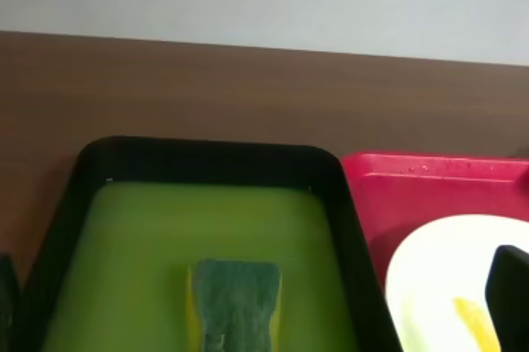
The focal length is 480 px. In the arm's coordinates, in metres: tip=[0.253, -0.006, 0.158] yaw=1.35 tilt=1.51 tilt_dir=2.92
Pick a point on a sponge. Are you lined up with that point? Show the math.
Sponge: at (234, 288)
Where the gripper would land if it went straight down: below the picture
Offset right in the picture ≈ 0.002 m
Offset up in the picture ≈ 0.110 m
Picture right, in the arm's axes = (cos(yaw), sin(yaw)) = (cos(1.35), sin(1.35)) = (0.219, 0.976)
Picture up, in the arm's axes = (-sin(yaw), cos(yaw)) = (-0.976, 0.219)
Move = offset right × picture right + offset up × picture up = 0.002 × (0.219, 0.976) + 0.110 × (-0.976, 0.219) = (-0.107, 0.026) m
Goal = tip + move = (0.253, -0.006) + (-0.107, 0.026) = (0.146, 0.020) m
Length of the move = √((-0.107)² + 0.026²) = 0.110 m
Lined up (within 0.02 m)? 0.110 ≥ 0.02, so no
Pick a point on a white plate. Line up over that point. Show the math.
White plate: at (440, 264)
Where the gripper would land if it went straight down: below the picture
Offset right in the picture ≈ 0.139 m
Offset up in the picture ≈ 0.158 m
Picture right, in the arm's axes = (cos(yaw), sin(yaw)) = (cos(1.35), sin(1.35)) = (0.219, 0.976)
Picture up, in the arm's axes = (-sin(yaw), cos(yaw)) = (-0.976, 0.219)
Move = offset right × picture right + offset up × picture up = 0.139 × (0.219, 0.976) + 0.158 × (-0.976, 0.219) = (-0.124, 0.170) m
Goal = tip + move = (0.253, -0.006) + (-0.124, 0.170) = (0.129, 0.164) m
Length of the move = √((-0.124)² + 0.170²) = 0.210 m
Already lined up (within 0.02 m)? 0.210 ≥ 0.02, so no
